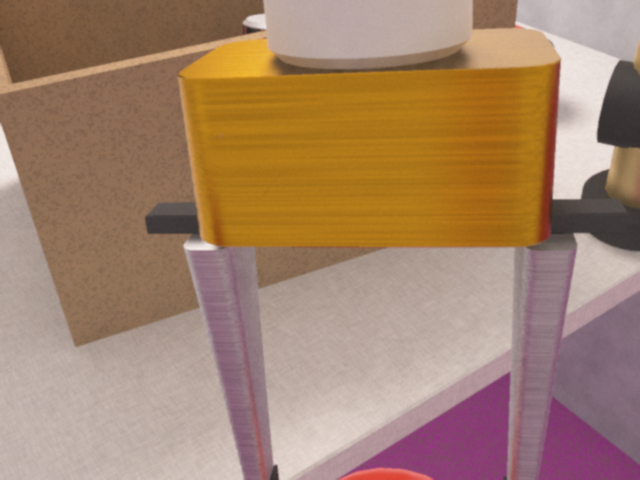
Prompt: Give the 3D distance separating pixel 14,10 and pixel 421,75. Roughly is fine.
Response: About 26 in

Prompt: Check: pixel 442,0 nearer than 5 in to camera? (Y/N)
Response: N

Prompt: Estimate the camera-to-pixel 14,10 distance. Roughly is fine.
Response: About 29 in

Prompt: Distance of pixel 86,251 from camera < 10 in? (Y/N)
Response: N

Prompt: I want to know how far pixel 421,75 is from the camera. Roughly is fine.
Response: About 7 in

